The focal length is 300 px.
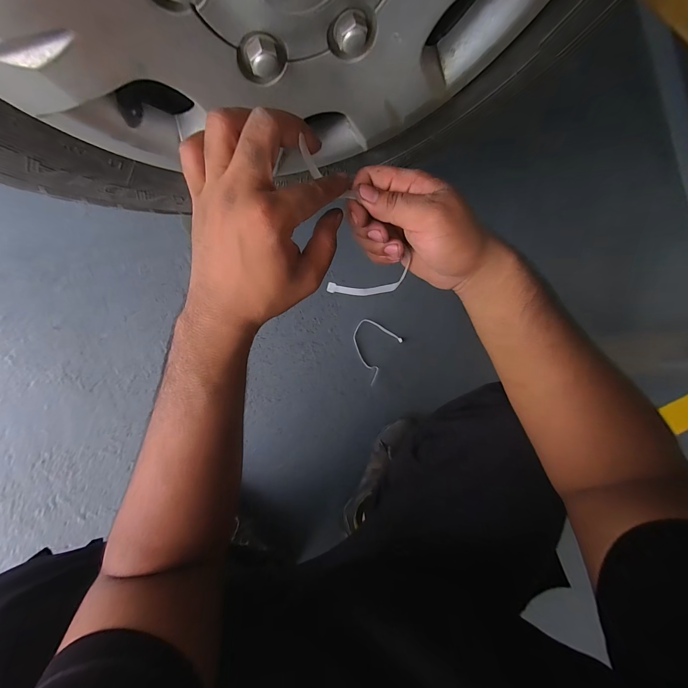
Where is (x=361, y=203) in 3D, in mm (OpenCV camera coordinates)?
(13, -106, 228)

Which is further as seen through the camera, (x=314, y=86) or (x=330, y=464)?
(x=330, y=464)

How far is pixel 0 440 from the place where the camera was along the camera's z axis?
524 millimetres

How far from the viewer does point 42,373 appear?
0.545m

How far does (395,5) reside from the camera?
0.713 feet

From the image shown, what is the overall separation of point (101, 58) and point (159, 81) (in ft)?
0.112

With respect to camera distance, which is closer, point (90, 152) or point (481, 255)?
point (481, 255)

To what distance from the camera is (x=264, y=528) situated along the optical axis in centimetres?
62.7

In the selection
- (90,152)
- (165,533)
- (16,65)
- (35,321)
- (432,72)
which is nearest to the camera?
(16,65)

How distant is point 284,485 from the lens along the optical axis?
2.165 ft

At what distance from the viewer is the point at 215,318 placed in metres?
0.208

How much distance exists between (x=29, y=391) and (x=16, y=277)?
0.693ft

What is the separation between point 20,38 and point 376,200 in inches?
8.46

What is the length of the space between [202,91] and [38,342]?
1.895ft

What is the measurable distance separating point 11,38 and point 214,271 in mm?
151

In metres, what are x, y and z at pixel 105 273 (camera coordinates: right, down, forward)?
(-0.462, -0.136, 0.585)

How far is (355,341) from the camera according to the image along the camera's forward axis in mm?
702

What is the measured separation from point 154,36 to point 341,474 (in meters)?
0.714

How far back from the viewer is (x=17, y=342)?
1.768ft

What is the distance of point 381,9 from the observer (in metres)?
0.220

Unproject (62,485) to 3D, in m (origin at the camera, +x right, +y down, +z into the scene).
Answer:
(-0.509, 0.256, 0.548)

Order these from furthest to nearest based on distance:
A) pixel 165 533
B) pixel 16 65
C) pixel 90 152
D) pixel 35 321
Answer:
pixel 35 321, pixel 90 152, pixel 165 533, pixel 16 65

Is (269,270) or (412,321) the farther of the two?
(412,321)
